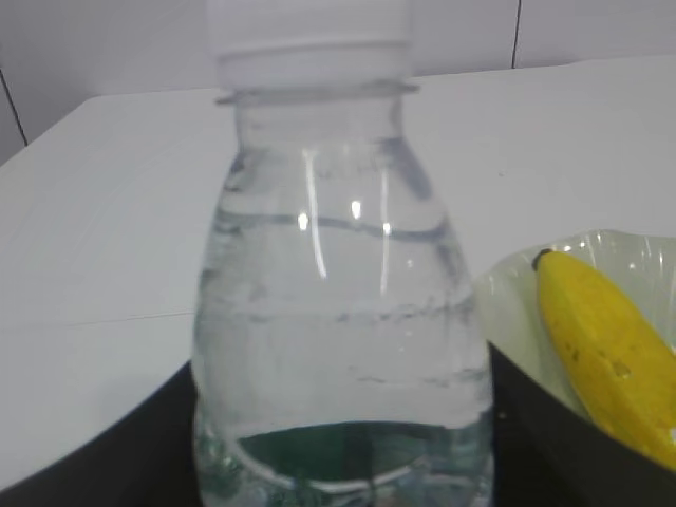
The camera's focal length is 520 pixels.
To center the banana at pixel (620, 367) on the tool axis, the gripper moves 0.105 m to the right and 0.046 m down.
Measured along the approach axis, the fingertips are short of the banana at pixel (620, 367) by 0.068 m.
